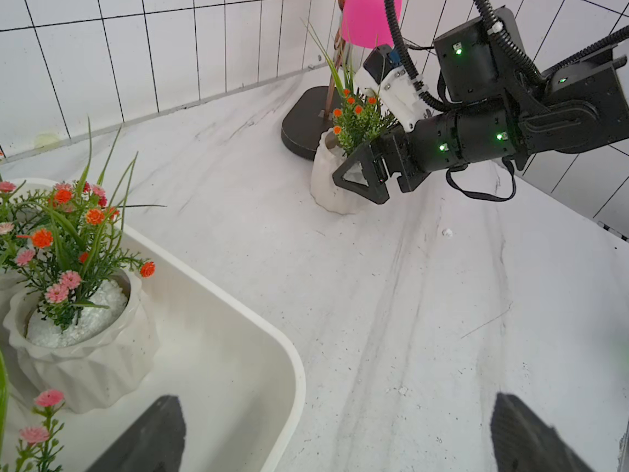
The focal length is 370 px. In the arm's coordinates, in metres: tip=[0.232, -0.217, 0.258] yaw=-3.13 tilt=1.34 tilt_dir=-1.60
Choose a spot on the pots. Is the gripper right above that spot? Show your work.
Pots: pixel (94, 361)
Spot straight below the gripper: below the image
Error right in the image ≈ -0.136 m
Error up in the image ≈ 0.090 m
Image right, in the arm's axes = (cos(yaw), sin(yaw)) = (cos(-3.13), sin(-3.13)) = (-1.000, -0.012)
Image up, in the arm's axes = (-sin(yaw), cos(yaw)) = (0.012, -1.000)
Move = error right · image right + error up · image up = -0.136 · (-1.000, -0.012) + 0.090 · (0.012, -1.000) = (0.137, -0.088) m
Goal = tip + move = (0.232, -0.217) + (0.137, -0.088) = (0.369, -0.305) m
Length of the move = √(0.137² + (-0.088)²) = 0.163 m
Lined up (within 0.02 m)? 0.163 ≥ 0.02, so no
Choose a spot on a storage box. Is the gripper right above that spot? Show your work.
Storage box: pixel (242, 327)
Spot straight below the gripper: below the image
Error right in the image ≈ -0.040 m
Error up in the image ≈ 0.129 m
Image right, in the arm's axes = (cos(yaw), sin(yaw)) = (cos(-3.13), sin(-3.13)) = (-1.000, -0.012)
Image up, in the arm's axes = (-sin(yaw), cos(yaw)) = (0.012, -1.000)
Move = error right · image right + error up · image up = -0.040 · (-1.000, -0.012) + 0.129 · (0.012, -1.000) = (0.042, -0.129) m
Goal = tip + move = (0.232, -0.217) + (0.042, -0.129) = (0.274, -0.346) m
Length of the move = √(0.042² + (-0.129)²) = 0.136 m
Lined up (within 0.02 m)? 0.136 ≥ 0.02, so no
